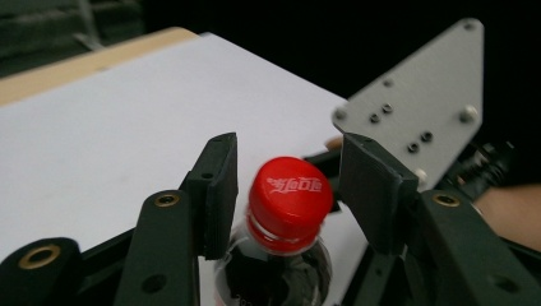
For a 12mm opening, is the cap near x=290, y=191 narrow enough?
No.
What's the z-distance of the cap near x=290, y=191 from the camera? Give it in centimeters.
10.7
